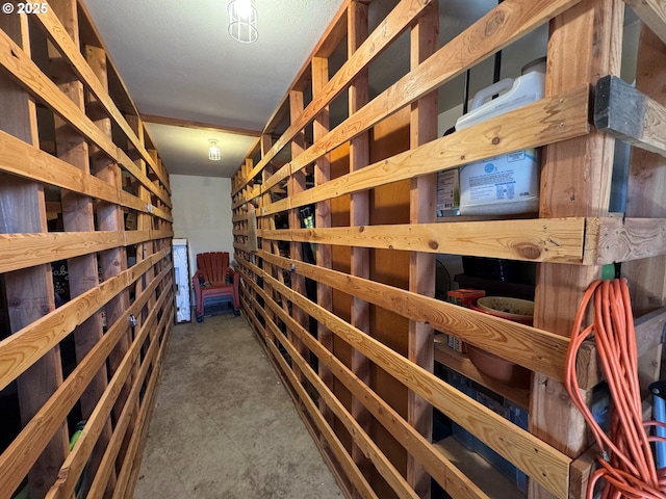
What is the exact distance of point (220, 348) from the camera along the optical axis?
3590 mm

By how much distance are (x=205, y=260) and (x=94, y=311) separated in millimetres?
4415

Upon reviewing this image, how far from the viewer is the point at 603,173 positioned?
567 mm

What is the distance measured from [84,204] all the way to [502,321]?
1.63 m

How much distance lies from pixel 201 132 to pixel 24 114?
248 centimetres

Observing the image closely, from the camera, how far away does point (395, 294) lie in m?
1.10

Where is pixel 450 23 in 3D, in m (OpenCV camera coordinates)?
(0.59, -1.14, 1.42)

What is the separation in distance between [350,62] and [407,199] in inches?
27.8

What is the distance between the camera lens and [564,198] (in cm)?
60

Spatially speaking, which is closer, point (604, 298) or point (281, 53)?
point (604, 298)

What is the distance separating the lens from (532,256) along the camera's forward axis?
0.64 meters

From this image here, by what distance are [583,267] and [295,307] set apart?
1.95 metres

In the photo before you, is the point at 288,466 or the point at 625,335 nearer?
the point at 625,335

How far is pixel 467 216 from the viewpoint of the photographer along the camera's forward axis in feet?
2.91

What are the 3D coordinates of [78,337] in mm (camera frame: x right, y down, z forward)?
(-1124, 389, 1240)

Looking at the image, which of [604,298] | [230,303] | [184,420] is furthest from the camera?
[230,303]

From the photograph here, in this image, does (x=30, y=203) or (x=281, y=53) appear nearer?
(x=30, y=203)

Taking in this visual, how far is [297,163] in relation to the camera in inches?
80.4

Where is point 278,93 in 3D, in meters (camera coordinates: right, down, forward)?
(-0.43, -1.24, 2.23)

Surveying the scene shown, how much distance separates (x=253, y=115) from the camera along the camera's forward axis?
8.84ft

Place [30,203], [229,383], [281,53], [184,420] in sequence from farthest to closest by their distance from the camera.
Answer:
[229,383] > [184,420] > [281,53] > [30,203]

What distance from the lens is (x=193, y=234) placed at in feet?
18.2

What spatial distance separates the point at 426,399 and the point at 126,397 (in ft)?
5.83
